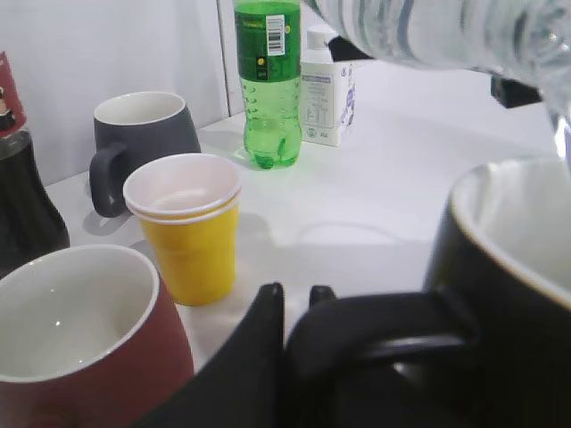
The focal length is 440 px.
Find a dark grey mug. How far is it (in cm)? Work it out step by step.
Location: (137, 143)
Opposite edges: (90, 164), (196, 133)
Span in the image = sqrt((196 - 90)**2 + (164 - 133)**2) = 110 px
Real span ~ 9.5 cm
Depth = focal length * real span / span in the image = 440 * 9.5 / 110 = 38.0 cm
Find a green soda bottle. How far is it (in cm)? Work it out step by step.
Location: (267, 79)
Opposite edges: (241, 84), (298, 83)
Span in the image = sqrt((298 - 241)**2 + (84 - 83)**2) = 57 px
Real span ~ 5.4 cm
Depth = focal length * real span / span in the image = 440 * 5.4 / 57 = 41.7 cm
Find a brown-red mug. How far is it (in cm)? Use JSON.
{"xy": [79, 339], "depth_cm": 22.5}
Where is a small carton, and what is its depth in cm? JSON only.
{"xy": [326, 85], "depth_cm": 46.4}
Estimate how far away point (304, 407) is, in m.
0.074
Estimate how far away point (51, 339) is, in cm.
21.3
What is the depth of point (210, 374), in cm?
7.6
